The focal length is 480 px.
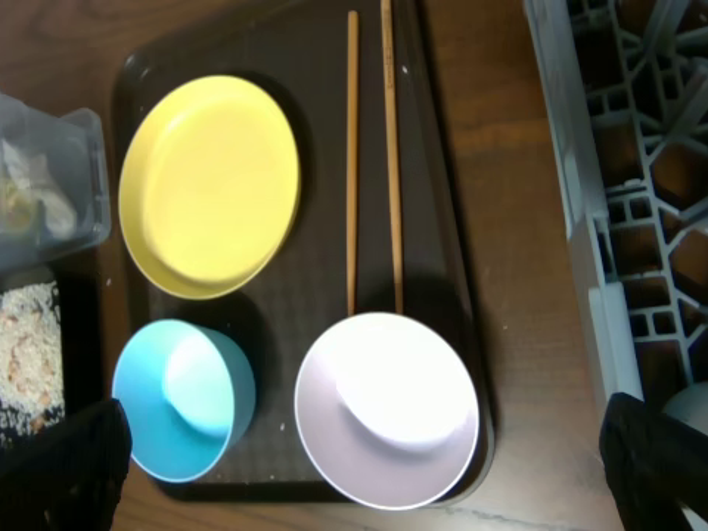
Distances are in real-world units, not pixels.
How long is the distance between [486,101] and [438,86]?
1.43 inches

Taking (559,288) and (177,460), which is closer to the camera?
(559,288)

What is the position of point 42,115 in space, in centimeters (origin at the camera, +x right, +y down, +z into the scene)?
(-28.3, -13.6, 43.1)

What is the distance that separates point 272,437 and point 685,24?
0.388 metres

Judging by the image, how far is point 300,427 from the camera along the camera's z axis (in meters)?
0.314

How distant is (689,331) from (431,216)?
0.167 m

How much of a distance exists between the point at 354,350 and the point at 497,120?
18.4 cm

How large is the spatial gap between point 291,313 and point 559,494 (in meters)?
0.220

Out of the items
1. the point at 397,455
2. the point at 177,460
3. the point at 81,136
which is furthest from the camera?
the point at 81,136

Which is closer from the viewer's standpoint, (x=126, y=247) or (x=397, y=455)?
(x=397, y=455)

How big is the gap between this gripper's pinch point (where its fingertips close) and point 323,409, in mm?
246

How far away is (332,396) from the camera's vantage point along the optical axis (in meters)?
0.338

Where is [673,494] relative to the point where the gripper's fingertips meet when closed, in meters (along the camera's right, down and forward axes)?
(0.051, 0.002, -0.019)

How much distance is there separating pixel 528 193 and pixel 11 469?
1.003 feet

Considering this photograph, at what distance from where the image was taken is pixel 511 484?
0.305 m

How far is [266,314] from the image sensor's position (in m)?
0.384

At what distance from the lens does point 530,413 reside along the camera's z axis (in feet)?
0.998

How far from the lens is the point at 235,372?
0.353m

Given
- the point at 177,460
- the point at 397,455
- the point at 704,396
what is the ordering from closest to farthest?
the point at 704,396, the point at 397,455, the point at 177,460

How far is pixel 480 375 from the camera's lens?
0.313 m

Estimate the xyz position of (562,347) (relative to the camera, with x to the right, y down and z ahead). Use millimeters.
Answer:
(131, 51, 300)

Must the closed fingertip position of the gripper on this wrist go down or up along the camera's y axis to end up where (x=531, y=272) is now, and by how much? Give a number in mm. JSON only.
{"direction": "up", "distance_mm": 30}

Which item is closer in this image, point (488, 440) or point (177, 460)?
point (488, 440)

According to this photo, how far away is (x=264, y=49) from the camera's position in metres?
0.398

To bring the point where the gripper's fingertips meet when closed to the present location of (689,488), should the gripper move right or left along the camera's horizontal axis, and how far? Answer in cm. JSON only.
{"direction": "right", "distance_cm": 5.0}

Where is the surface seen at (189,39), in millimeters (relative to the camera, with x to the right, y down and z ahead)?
(-147, -203, 427)

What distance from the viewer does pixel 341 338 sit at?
1.028ft
